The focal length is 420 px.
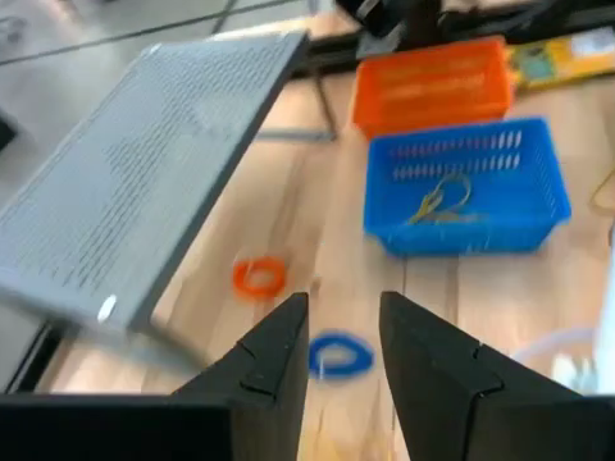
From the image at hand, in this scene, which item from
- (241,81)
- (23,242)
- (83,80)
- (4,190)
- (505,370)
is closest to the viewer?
(505,370)

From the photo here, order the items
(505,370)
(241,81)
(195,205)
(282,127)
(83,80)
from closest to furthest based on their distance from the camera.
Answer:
(505,370) → (195,205) → (241,81) → (282,127) → (83,80)

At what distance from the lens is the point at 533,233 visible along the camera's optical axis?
0.317 metres

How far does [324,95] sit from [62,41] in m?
4.051

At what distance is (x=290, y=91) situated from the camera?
59.5cm

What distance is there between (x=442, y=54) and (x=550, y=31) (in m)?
0.139

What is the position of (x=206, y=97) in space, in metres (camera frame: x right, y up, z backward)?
(-0.093, 0.122, -0.382)

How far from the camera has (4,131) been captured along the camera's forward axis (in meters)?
2.743

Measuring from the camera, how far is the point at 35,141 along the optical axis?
2652 millimetres

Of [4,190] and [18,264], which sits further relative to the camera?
[4,190]

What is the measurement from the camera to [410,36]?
514 millimetres

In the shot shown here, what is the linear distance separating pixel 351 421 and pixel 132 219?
0.735 ft

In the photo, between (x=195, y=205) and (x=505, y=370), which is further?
(x=195, y=205)

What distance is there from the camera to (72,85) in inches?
118.02

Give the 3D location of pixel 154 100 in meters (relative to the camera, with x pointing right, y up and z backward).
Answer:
(-0.152, 0.129, -0.411)

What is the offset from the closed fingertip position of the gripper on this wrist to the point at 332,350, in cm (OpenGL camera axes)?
(1.0, -7.9, -23.4)

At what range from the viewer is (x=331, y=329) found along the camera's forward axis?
358 mm

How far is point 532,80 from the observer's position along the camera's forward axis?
451mm

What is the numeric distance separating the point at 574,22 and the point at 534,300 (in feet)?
1.156

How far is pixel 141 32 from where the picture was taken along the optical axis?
316.5cm

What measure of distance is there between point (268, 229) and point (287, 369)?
38.6cm

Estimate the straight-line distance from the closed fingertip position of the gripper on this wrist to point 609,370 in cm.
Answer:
14.1

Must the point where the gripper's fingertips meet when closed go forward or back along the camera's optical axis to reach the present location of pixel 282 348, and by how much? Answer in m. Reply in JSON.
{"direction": "back", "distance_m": 0.037}

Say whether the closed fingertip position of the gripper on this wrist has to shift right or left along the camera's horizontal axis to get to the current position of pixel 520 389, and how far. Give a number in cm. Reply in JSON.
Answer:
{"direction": "right", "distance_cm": 2.0}

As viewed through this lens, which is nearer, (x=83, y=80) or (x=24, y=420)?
(x=24, y=420)

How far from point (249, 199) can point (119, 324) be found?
257mm

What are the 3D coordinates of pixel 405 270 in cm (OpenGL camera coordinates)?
(8.8, -3.6, -37.1)
